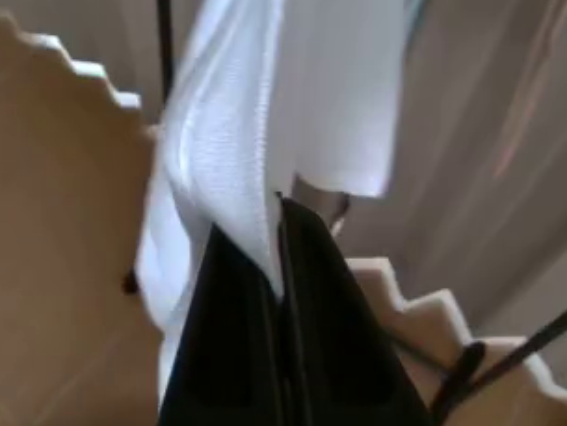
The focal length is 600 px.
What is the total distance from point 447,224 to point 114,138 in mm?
967

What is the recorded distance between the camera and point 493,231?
1.246 m

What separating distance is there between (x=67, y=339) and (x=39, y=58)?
933 millimetres

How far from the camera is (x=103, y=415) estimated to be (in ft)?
4.269

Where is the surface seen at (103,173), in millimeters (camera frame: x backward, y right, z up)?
(-1632, -497, 107)

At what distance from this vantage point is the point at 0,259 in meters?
1.470

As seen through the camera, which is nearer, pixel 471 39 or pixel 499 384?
pixel 471 39

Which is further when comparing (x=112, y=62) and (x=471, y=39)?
(x=112, y=62)

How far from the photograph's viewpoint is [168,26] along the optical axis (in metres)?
0.963

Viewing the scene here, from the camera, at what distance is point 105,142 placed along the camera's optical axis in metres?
1.689

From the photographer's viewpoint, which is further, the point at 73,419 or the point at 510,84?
the point at 73,419

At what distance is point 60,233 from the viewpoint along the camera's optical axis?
60.05 inches

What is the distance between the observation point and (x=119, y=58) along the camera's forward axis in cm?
159.2

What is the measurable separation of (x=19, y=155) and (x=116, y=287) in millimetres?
507

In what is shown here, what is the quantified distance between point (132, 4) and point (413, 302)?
95.3 cm

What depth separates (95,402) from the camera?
1314 millimetres

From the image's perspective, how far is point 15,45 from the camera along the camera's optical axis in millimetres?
1854

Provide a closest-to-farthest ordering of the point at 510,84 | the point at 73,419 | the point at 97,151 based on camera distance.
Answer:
1. the point at 510,84
2. the point at 73,419
3. the point at 97,151

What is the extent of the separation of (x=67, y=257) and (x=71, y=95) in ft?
1.781

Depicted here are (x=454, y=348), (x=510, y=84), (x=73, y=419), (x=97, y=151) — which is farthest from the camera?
(x=97, y=151)

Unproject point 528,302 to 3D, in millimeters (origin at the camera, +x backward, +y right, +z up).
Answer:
(-1248, 483, -179)

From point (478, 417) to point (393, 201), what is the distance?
53.8cm

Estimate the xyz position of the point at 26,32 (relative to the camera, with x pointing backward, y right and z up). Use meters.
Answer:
(-1.815, -0.789, 0.554)
